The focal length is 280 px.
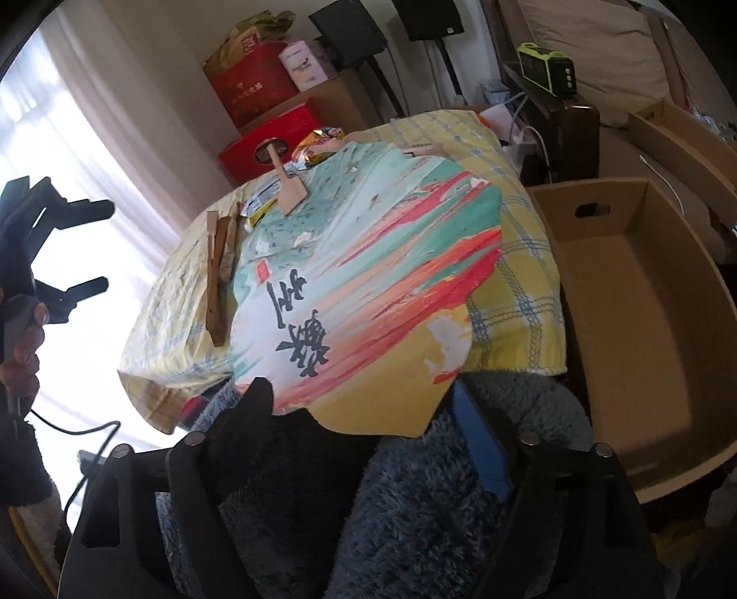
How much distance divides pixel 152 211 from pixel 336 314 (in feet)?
2.052

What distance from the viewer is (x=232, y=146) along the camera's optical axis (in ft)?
2.186

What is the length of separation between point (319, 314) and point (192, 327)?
19.2 cm

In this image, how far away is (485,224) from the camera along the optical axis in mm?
133

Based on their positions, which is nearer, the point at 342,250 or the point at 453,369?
the point at 453,369

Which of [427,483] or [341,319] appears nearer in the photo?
[427,483]

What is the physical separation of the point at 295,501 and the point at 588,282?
0.424 metres

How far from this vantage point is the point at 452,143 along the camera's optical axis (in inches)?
10.69

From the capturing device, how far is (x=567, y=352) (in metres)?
0.203

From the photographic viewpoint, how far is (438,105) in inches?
34.70

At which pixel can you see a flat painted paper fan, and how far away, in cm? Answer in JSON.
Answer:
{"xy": [369, 277], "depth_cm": 15.2}

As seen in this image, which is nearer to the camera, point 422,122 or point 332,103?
point 422,122

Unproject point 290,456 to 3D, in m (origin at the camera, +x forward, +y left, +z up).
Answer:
(0.141, 0.040, -0.085)

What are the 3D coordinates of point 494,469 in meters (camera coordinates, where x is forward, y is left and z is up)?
(0.064, -0.038, -0.046)

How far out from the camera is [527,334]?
0.428 feet

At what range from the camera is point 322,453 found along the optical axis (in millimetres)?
146

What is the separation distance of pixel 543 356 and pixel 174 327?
0.362 metres

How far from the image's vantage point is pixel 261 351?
0.565ft
